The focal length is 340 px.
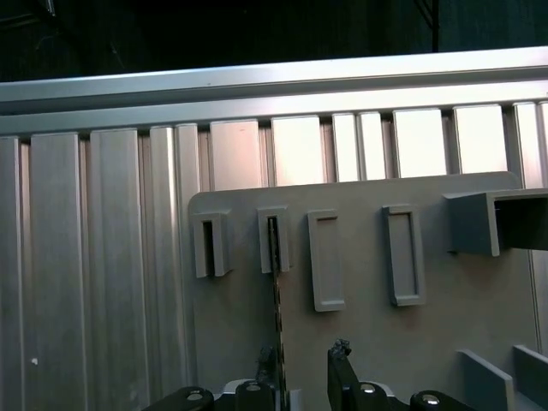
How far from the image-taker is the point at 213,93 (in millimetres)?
219

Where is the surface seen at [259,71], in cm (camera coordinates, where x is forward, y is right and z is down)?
(21.8, -0.8, -8.9)

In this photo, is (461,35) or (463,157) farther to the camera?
(461,35)

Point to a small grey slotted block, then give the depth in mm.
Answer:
[284,248], 189 mm

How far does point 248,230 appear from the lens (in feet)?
0.687

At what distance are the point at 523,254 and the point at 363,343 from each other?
0.377ft

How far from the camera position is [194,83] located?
0.218 meters

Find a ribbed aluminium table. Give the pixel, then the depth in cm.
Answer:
[86,258], 21.5 cm

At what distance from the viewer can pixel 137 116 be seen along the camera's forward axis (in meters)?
0.218

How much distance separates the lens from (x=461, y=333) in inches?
8.17

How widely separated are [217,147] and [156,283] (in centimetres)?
9.5

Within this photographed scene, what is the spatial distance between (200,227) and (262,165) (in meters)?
0.057

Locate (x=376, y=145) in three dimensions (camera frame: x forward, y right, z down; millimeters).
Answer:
(218, 67, -42)

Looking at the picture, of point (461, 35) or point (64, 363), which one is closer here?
point (64, 363)

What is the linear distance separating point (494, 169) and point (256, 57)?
37.46 inches

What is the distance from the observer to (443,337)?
0.207m

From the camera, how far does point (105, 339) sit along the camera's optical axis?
213 mm

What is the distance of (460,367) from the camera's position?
0.206 metres

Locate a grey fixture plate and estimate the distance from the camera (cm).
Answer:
(479,318), 20.8 cm
